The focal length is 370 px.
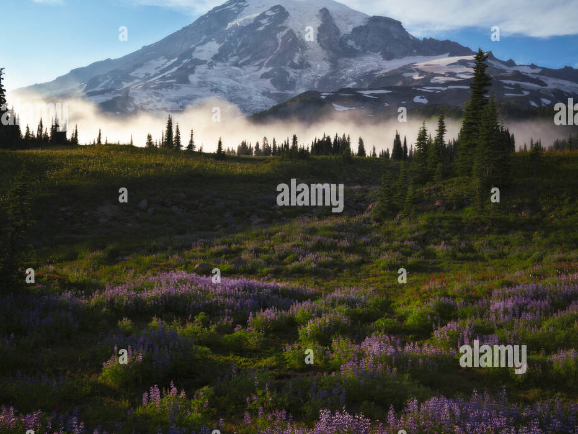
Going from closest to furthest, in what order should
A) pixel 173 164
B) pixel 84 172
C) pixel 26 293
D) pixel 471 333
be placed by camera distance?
1. pixel 471 333
2. pixel 26 293
3. pixel 84 172
4. pixel 173 164

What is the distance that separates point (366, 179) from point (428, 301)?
5099cm

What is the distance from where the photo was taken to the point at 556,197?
86.3 ft

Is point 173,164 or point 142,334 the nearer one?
point 142,334

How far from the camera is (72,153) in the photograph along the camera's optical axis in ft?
177

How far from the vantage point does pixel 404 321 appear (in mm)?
11318

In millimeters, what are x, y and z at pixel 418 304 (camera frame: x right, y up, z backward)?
(4359, -2946, -12251)

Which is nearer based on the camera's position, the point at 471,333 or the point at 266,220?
the point at 471,333

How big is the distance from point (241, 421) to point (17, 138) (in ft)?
320

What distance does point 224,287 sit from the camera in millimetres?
13777

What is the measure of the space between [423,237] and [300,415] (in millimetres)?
20576

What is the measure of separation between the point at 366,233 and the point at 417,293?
13.4 metres

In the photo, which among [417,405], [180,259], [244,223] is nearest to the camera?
[417,405]

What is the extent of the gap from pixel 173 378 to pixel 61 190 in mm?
31184

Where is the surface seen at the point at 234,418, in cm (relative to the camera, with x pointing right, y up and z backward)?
(-89, -332, -615)

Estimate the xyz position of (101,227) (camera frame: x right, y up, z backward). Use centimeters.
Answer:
(-1370, -81, -2826)

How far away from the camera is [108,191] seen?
116 ft

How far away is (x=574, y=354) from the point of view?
24.2 ft

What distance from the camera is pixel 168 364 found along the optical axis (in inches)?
308

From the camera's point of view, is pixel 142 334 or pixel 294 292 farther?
pixel 294 292

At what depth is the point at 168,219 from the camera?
3197cm

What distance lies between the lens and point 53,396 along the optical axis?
6379 millimetres

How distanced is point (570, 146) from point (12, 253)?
300ft
